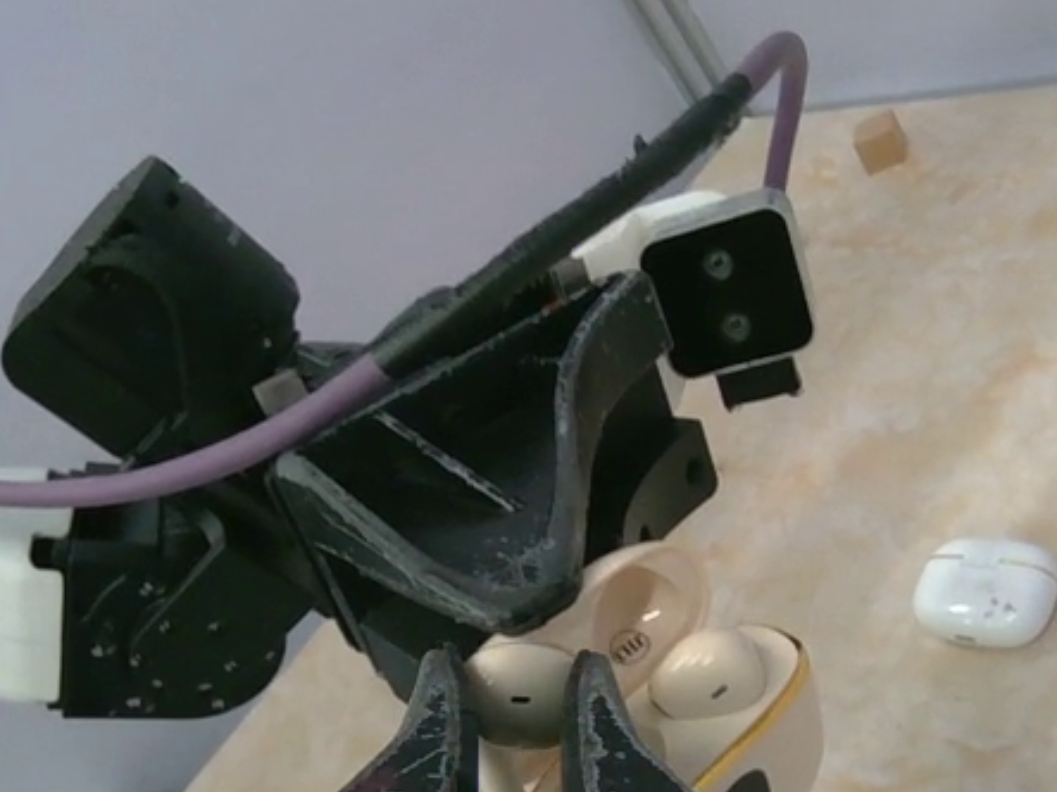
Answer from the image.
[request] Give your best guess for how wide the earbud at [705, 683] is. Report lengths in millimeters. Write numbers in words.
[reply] Seventeen millimetres.
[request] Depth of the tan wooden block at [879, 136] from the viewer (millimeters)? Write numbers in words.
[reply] Six hundred fifty-seven millimetres.
